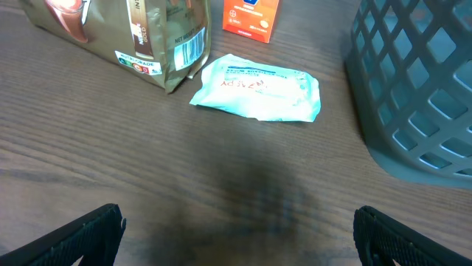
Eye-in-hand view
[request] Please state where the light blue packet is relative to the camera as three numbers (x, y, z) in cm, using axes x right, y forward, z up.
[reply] (2.8, 23.4, 4.0)
